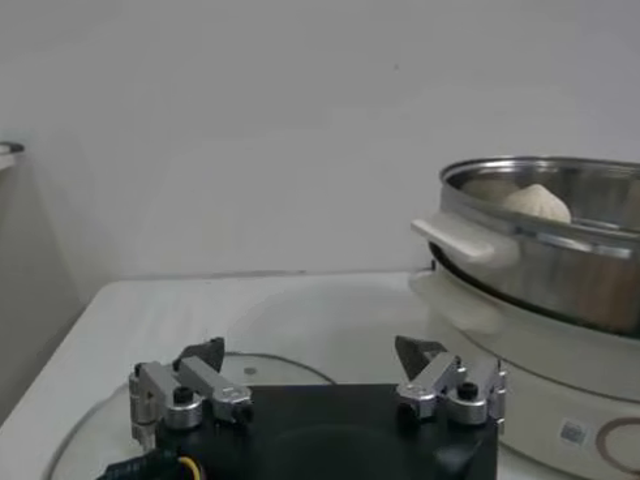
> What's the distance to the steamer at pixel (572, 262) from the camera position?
30.9 cm
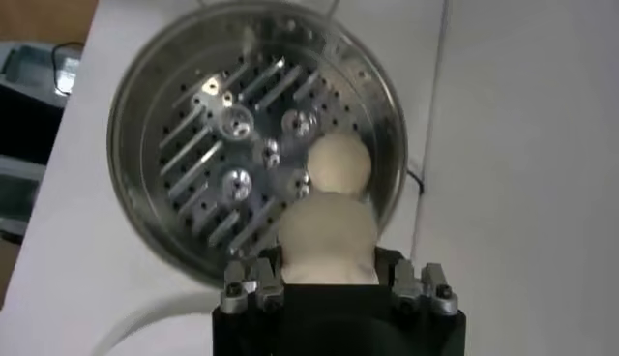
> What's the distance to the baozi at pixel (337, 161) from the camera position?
35.4 cm
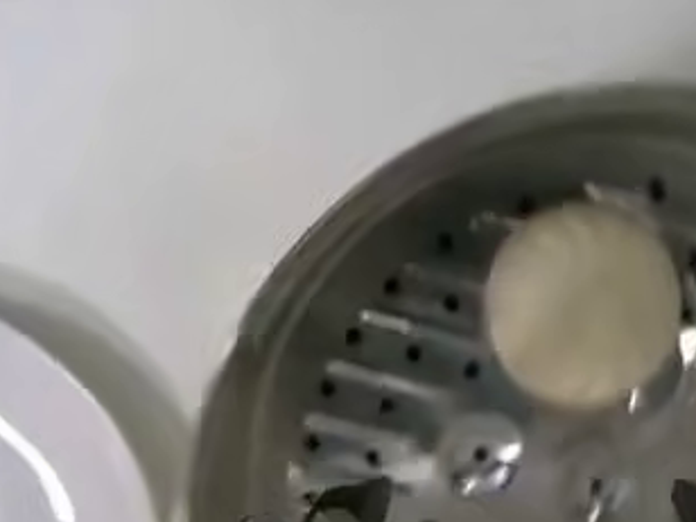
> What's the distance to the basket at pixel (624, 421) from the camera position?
28.6 cm
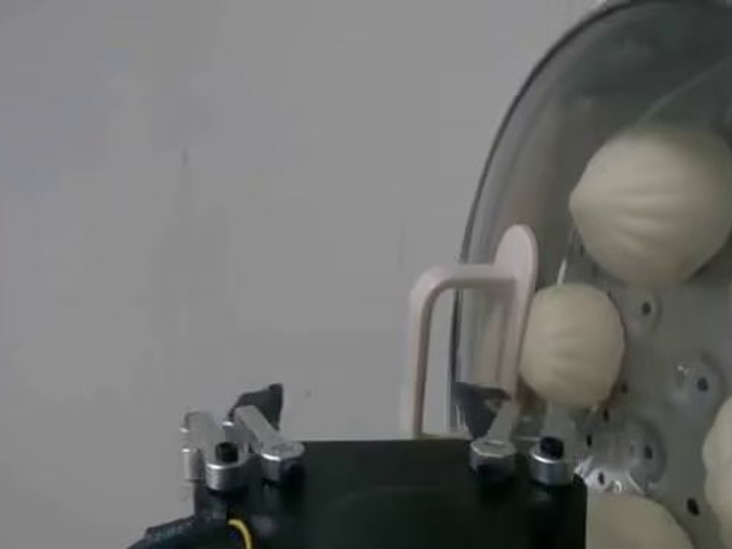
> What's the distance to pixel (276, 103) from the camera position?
46.2 cm
